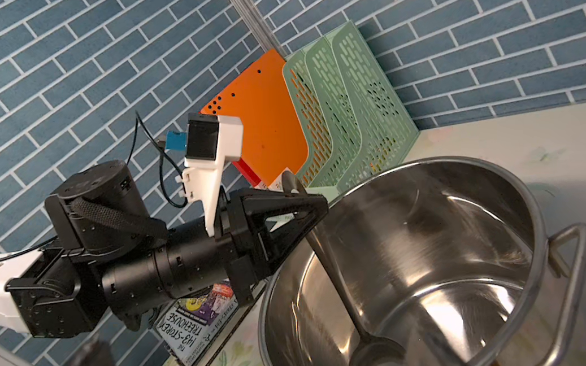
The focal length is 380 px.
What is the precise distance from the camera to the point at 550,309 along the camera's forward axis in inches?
11.06

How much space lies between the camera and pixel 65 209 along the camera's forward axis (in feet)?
0.95

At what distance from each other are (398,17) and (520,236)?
493mm

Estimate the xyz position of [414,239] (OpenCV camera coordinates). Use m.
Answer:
(0.145, 0.061, 0.500)

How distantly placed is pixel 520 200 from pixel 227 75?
71.4 centimetres

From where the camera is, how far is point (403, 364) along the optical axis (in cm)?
47.7

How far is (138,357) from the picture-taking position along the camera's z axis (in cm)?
80.2

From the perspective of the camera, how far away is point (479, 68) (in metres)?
0.71

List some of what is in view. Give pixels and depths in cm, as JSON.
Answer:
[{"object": "pot", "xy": [464, 205], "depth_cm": 43.4}, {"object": "spoon", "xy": [339, 287], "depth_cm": 45.2}]

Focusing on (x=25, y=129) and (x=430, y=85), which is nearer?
(x=25, y=129)

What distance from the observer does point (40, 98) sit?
68.7 cm

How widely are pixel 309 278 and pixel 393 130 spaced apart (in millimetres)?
452

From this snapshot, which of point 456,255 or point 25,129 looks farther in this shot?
point 25,129

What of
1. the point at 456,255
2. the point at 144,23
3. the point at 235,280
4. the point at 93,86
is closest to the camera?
the point at 235,280

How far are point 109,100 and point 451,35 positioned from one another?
68.0 cm

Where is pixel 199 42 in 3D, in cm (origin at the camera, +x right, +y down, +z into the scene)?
(-22.3, -31.3, 86.0)

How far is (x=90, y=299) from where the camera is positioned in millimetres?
328

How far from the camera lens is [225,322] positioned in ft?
2.32
